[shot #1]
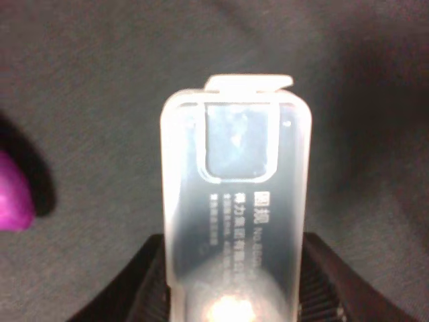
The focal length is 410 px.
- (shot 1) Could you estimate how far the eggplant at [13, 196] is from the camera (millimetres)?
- 259 mm, roughly.
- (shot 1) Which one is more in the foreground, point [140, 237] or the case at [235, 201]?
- The nearer one is the case at [235, 201].
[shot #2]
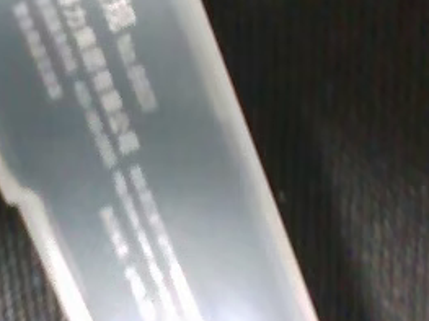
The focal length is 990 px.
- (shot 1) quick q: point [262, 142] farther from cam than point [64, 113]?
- no
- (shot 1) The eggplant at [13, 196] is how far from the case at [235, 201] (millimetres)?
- About 212 mm, straight-line.
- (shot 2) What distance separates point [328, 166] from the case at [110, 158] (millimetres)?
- It's about 36 mm.
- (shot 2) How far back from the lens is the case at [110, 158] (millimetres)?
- Roughly 126 mm from the viewpoint.
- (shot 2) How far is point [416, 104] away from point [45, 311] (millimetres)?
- About 63 mm.
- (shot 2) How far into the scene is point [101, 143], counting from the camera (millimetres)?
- It's about 125 mm away.
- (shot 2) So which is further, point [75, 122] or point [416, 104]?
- The farther one is point [416, 104].
